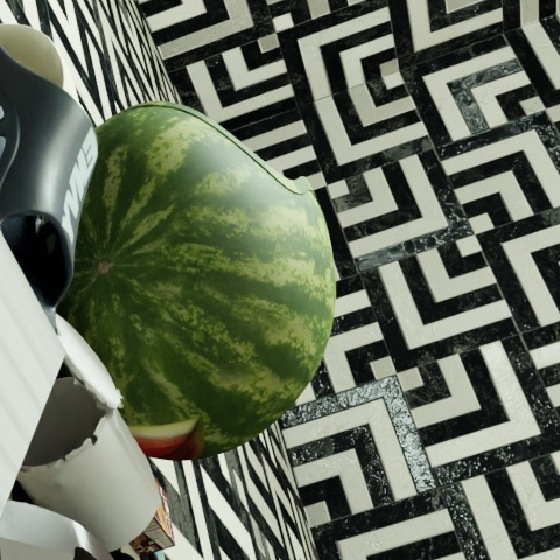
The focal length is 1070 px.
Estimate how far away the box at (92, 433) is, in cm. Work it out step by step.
Edge pixels: (59, 316), (160, 547)
True size ≈ 15.5 cm
Apparent size = √((160 - 59)² + (547 - 316)²) = 252 px
Distance = focal length × true size / apparent size = 1070 × 15.5 / 252 = 65.8 cm
